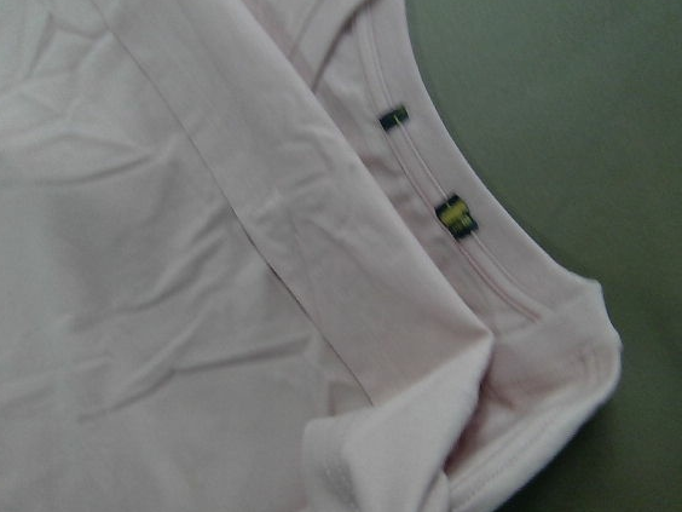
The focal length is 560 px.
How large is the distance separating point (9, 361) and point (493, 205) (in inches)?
10.24

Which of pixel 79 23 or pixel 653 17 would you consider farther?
pixel 79 23

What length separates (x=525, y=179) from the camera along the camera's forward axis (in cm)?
23.5

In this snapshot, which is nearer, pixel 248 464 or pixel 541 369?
pixel 541 369

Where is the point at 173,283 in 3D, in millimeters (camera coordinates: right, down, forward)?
(-82, 14, 272)

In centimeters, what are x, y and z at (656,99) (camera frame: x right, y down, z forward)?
(12.6, -6.2, 22.3)

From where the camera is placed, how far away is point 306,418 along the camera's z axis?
0.257 m

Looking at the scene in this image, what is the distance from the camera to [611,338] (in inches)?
8.71

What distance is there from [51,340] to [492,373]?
220 millimetres

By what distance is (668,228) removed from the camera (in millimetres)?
222

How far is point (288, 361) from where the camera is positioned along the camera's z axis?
0.852 ft

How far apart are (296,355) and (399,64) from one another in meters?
0.138

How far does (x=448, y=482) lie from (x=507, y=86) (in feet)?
0.524

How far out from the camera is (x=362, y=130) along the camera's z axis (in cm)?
24.6

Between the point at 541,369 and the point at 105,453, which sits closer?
the point at 541,369

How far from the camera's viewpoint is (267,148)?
0.256m

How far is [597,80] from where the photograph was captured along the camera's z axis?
0.228 m

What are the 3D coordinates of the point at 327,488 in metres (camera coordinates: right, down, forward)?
(-0.005, 0.086, 0.208)

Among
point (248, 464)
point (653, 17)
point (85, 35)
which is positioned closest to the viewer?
point (653, 17)

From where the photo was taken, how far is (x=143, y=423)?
0.909 ft

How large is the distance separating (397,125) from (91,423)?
8.31 inches

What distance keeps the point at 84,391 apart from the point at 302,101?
0.182m

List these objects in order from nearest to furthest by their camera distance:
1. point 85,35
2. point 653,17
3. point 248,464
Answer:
point 653,17, point 248,464, point 85,35
